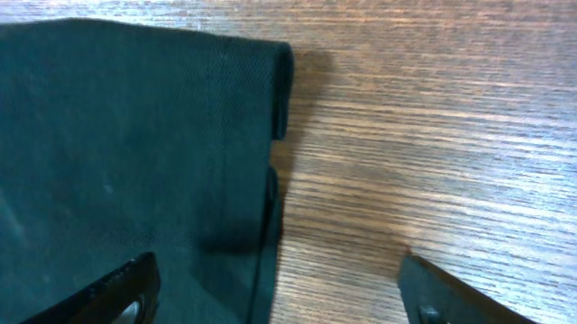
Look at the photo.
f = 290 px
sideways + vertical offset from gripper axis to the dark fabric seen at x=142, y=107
left by 1.9 in; up by 1.9 in

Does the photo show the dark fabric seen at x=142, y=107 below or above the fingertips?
above

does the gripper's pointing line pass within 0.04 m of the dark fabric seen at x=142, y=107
no

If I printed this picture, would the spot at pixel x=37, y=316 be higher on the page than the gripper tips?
no

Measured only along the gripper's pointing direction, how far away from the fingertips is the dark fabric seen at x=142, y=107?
about 0.9 in

